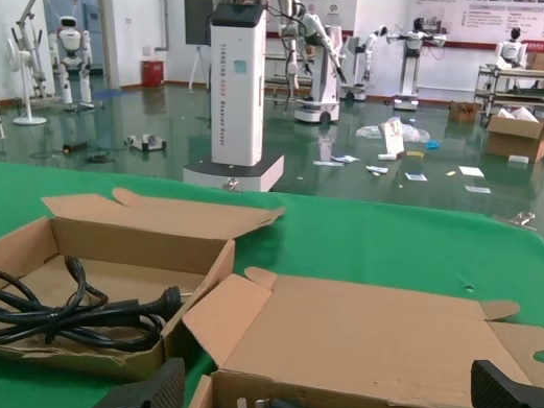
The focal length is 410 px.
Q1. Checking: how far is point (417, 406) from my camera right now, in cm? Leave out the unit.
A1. 27.2

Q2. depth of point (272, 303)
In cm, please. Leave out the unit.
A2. 42.6

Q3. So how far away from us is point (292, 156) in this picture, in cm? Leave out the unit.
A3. 405.2

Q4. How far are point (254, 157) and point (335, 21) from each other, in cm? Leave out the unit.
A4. 488.2

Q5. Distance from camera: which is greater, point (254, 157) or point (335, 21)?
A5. point (335, 21)

